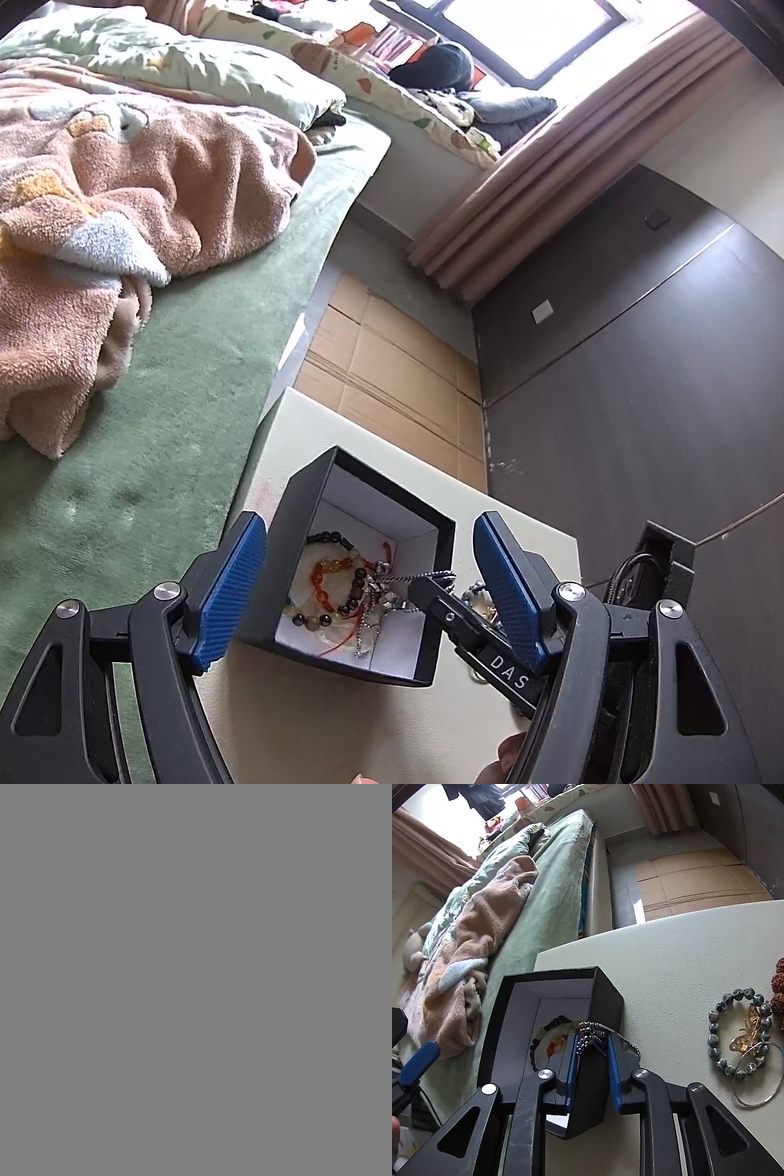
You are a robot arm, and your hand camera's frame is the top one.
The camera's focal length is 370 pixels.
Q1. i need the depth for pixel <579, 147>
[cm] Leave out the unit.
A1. 111.2

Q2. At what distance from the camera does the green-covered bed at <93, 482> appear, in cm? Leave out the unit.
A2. 15.4

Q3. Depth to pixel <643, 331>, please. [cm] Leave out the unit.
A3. 91.1

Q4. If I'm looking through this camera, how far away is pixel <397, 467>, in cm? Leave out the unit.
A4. 32.1

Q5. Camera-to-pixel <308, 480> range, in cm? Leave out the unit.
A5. 20.9

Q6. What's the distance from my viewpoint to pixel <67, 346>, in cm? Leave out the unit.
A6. 13.8

